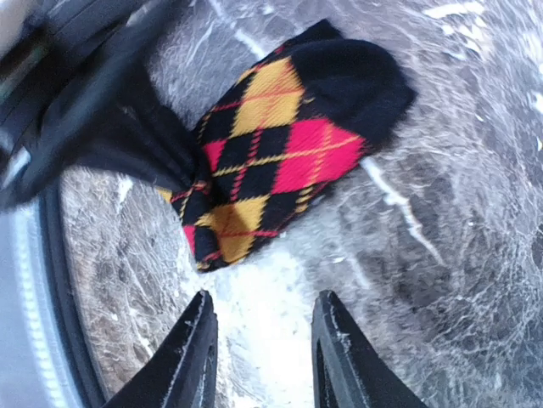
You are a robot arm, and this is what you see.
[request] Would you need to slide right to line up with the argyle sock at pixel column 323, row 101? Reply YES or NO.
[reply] YES
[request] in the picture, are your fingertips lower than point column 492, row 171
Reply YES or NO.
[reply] YES
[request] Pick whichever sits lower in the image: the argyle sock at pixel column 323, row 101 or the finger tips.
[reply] the finger tips
